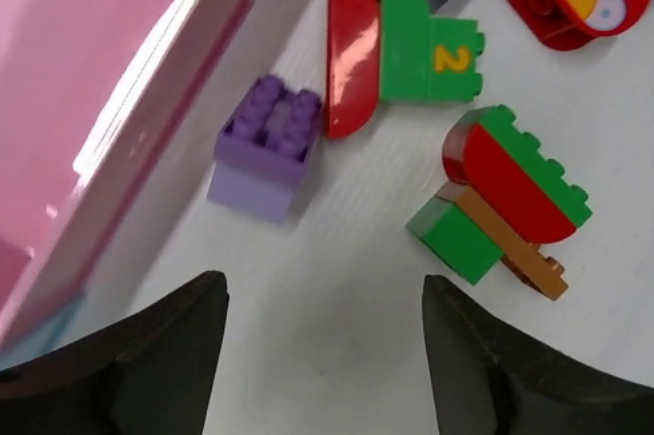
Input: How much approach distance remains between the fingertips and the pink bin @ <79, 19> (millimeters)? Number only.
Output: 122
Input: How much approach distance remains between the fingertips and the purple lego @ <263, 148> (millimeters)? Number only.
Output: 61
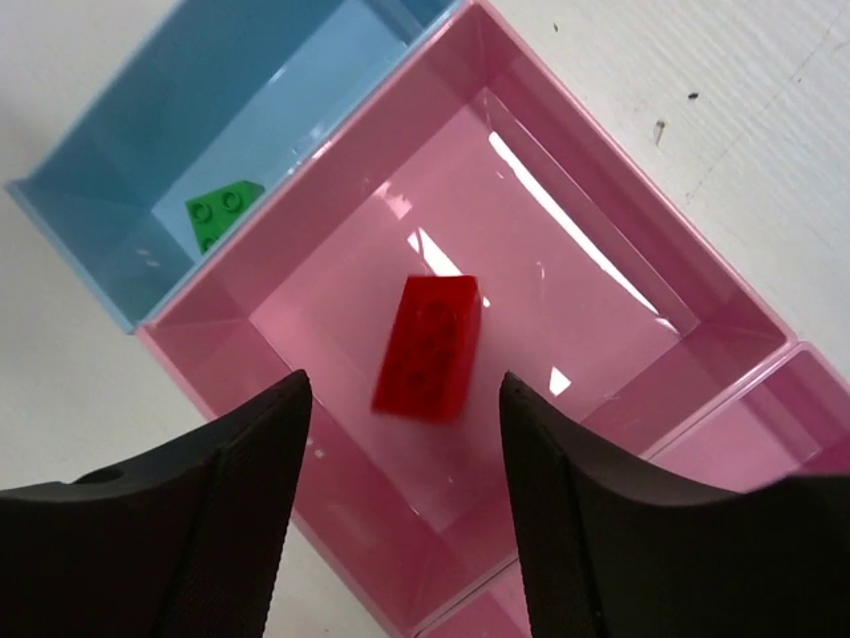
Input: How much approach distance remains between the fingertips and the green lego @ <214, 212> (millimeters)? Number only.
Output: 107
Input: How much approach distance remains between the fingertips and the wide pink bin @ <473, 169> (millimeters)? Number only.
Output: 123
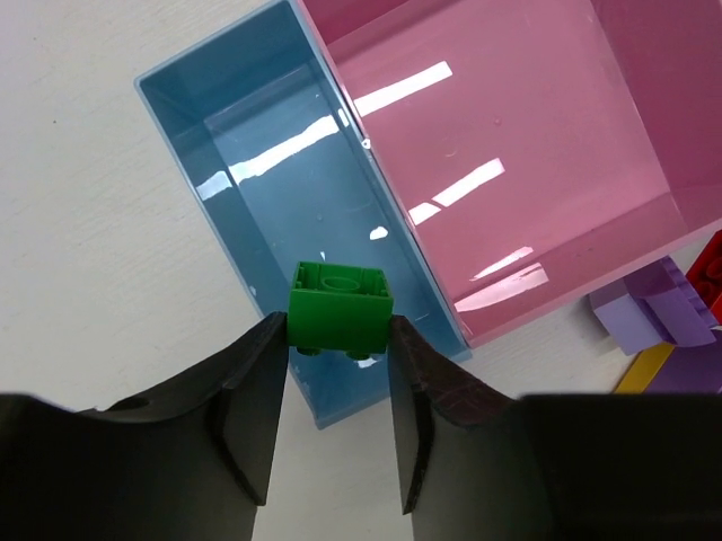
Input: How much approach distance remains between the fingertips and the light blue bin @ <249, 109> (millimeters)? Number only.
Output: 145
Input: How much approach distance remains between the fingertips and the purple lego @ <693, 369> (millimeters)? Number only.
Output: 21
